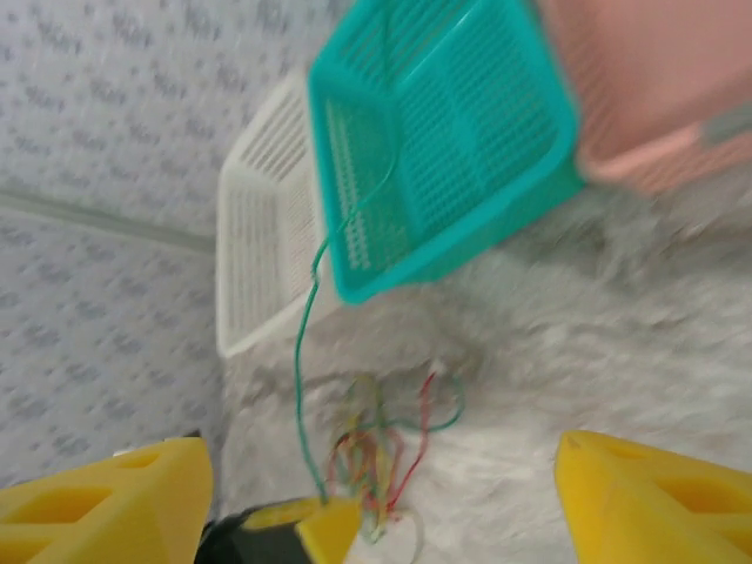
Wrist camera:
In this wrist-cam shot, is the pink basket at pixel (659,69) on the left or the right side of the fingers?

right

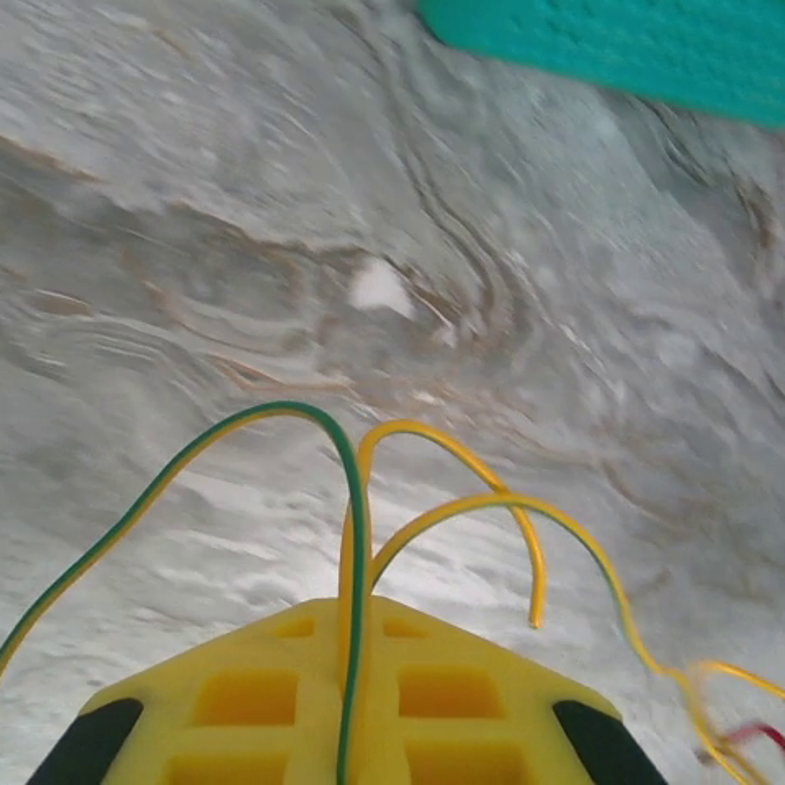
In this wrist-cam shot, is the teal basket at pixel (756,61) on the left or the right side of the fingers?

right

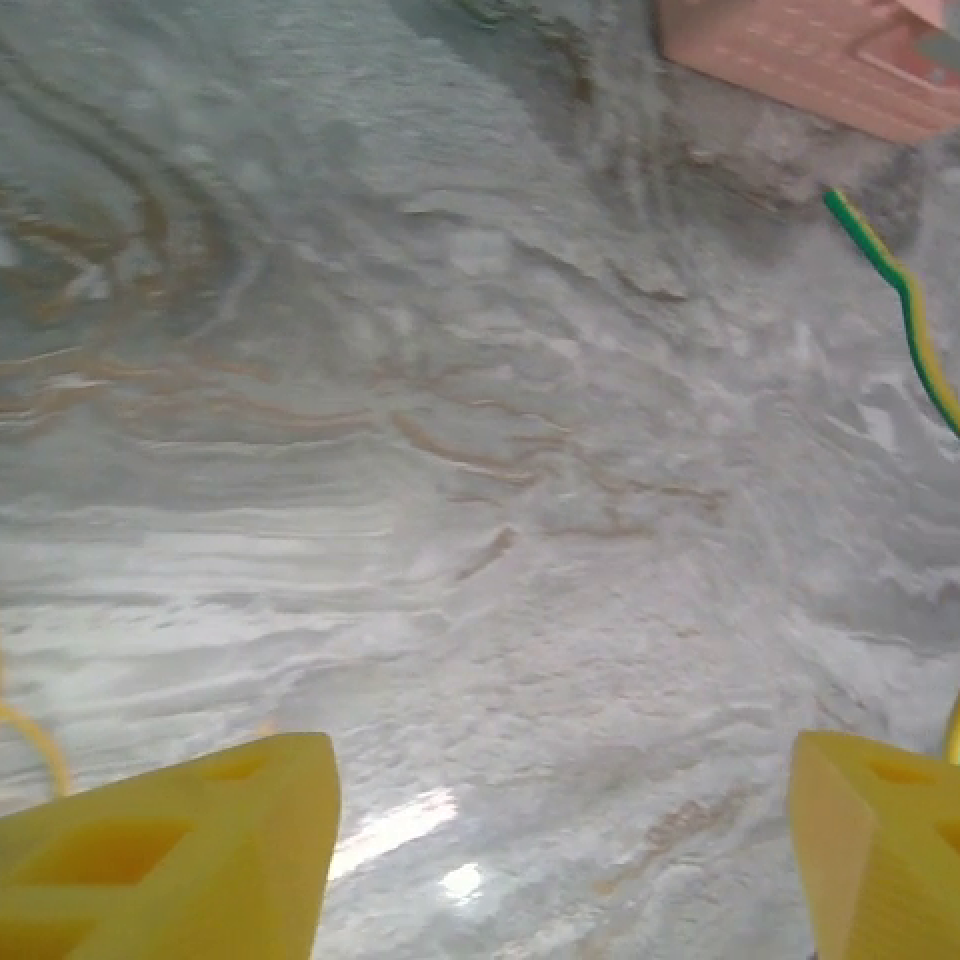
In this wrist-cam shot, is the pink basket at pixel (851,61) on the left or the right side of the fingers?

right

